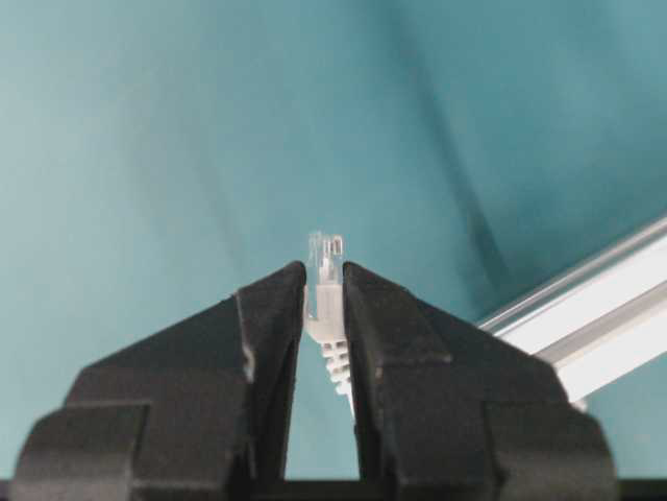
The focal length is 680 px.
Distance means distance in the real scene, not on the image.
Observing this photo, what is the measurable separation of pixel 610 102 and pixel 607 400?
10.2cm

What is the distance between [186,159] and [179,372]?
0.168 meters

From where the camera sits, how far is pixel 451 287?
233 millimetres

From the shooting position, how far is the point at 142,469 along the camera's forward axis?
0.066 meters

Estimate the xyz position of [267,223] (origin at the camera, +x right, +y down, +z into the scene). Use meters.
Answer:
(-0.022, -0.013, 0.237)

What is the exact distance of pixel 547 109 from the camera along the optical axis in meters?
0.227

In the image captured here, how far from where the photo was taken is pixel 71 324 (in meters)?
0.246

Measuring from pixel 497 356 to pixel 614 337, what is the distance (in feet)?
0.414

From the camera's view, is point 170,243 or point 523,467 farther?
point 170,243

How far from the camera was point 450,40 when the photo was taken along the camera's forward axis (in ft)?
0.748

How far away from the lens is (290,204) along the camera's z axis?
0.775 feet

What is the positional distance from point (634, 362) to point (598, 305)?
0.063 feet

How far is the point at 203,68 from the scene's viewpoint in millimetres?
235

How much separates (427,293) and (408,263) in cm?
1.2

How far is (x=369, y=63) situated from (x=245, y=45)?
0.043m

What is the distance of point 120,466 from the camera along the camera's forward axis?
67mm

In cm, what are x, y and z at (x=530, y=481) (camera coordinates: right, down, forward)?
(2.0, 2.2, 6.7)

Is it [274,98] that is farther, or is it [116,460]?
[274,98]

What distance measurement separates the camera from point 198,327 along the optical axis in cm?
9.9

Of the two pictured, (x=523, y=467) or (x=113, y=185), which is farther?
(x=113, y=185)

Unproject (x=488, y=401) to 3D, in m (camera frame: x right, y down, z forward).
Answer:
(0.018, 0.016, 0.078)
